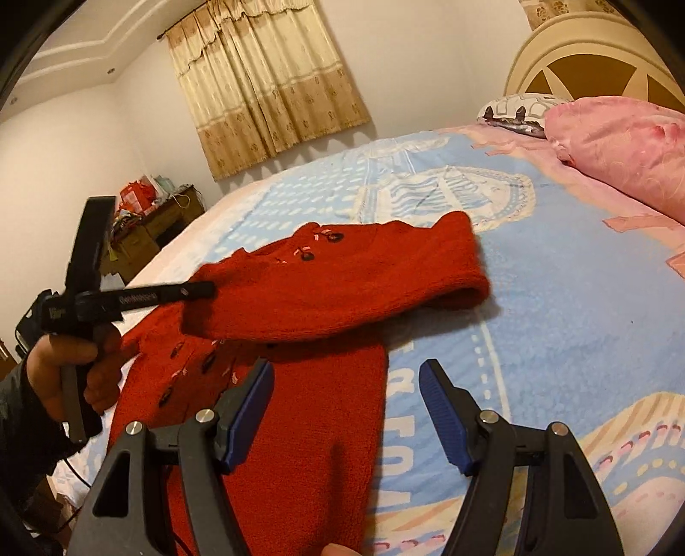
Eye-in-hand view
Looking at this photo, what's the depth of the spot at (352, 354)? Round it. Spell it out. eighteen centimetres
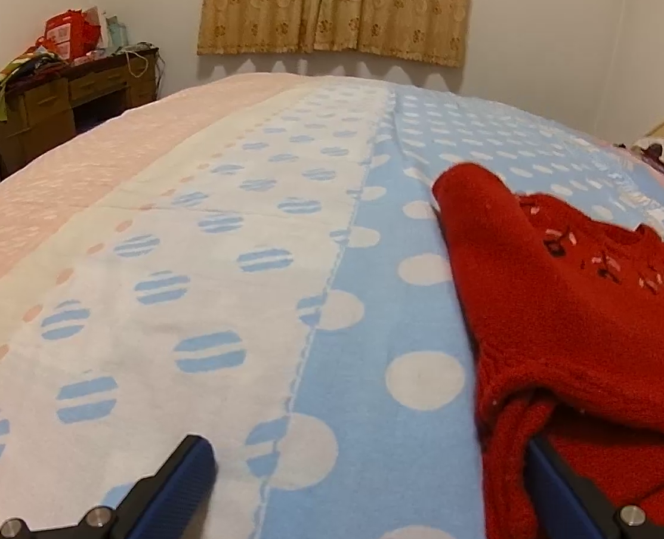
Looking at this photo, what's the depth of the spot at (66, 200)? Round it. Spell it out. twenty-seven centimetres
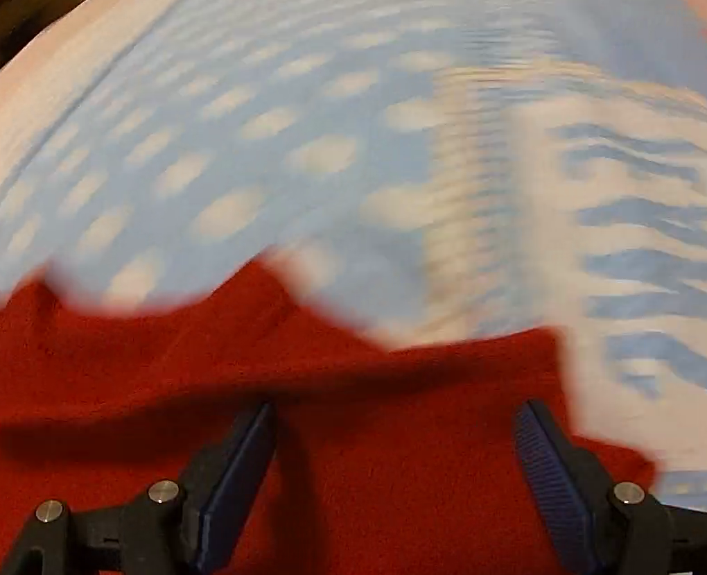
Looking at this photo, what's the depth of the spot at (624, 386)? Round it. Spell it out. thirteen centimetres
